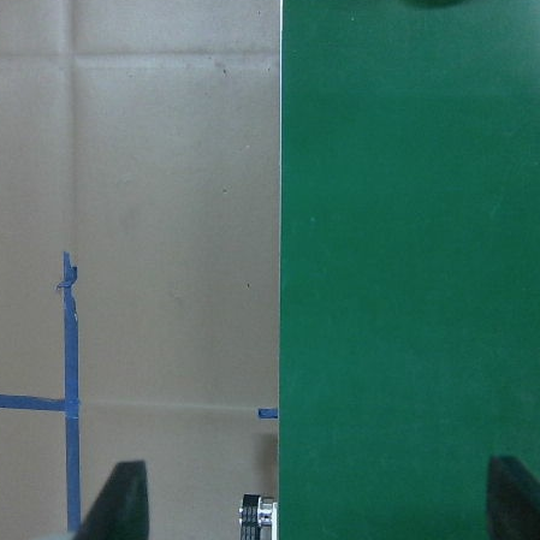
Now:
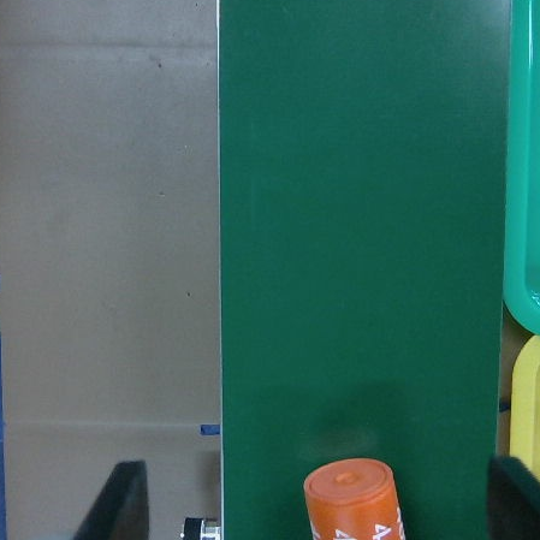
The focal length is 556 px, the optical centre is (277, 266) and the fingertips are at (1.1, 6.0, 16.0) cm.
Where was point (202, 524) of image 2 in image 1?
[259, 501]
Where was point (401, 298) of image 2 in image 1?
[451, 296]
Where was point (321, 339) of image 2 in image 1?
[374, 334]
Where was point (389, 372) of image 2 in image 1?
[438, 367]
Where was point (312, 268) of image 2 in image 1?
[365, 267]
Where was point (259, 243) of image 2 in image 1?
[315, 240]
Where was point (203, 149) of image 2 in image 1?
[264, 149]
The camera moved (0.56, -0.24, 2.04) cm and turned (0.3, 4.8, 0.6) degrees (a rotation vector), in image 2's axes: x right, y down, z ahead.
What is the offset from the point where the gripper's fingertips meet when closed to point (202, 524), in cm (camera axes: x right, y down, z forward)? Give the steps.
Match in image 1: (259, 501)
Lens distortion: small
With the camera's turn undone = (259, 501) rotated by (-0.3, -4.8, -0.6) degrees = (215, 506)
Parallax in y = 506 - 524 = -18 px
Pixels from centre = 506 - 266 = 240 px
Depth = (focal length * move down - pixels from centre * move ahead) / parallax = (556 * (-0.24) - 240 * 2.04) / (-18) = (-133.44 - 489.6) / (-18) = -623.04 / (-18) = 34.6 cm
Right of the camera = (x - centre x) * depth / focal length = (202 - 277) * 34.6 / 556 = -4.7 cm
Down from the camera = (y - centre y) * depth / focal length = (524 - 266) * 34.6 / 556 = 16.1 cm
Offset = (right, down, depth) - fingertips = (-4.7, 16.1, 34.6) - (1.1, 6.0, 16.0) = (-5.8, 10.1, 18.6) cm
Between the fingers? no
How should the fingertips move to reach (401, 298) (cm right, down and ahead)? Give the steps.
Match in image 1: (451, 296)
Lens distortion: small
With the camera's turn undone = (451, 296) rotated by (-0.3, -4.8, -0.6) degrees = (401, 297)
Parallax in y = 297 - 298 = -1 px, too small to triangulate
Estimated depth ~ 29.1 cm
Right of the camera = (x - centre x) * depth / focal length = (401 - 277) * 29.1 / 556 = 6.5 cm
Down from the camera = (y - centre y) * depth / focal length = (298 - 266) * 29.1 / 556 = 1.7 cm
Offset = (right, down, depth) - fingertips = (6.5, 1.7, 29.1) - (1.1, 6.0, 16.0) = (5.4, -4.3, 13.1) cm
Between the fingers? no
